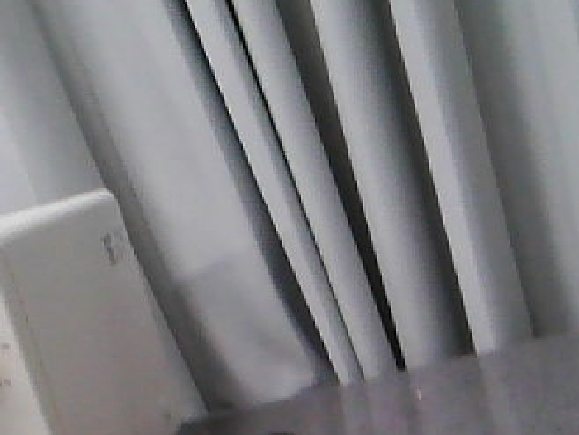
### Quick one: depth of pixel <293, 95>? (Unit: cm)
67.9 cm

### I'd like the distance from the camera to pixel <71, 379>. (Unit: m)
0.437 m

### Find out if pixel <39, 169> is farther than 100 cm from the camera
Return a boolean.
false

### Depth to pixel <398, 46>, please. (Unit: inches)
26.9 in

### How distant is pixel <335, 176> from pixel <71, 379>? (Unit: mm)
327 mm

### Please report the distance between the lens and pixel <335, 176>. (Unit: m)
0.703 m

